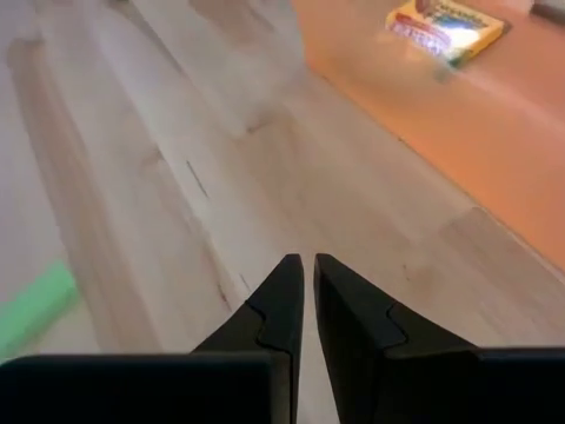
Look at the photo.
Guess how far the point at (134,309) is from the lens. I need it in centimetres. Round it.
That's 20 centimetres.
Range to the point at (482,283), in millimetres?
About 186 millimetres from the camera.
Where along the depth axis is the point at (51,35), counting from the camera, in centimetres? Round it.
Maybe 36 centimetres.
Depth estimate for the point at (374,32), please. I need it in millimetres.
302 millimetres or so.
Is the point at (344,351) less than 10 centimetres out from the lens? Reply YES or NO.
YES
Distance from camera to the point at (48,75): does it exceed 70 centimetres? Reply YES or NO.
NO
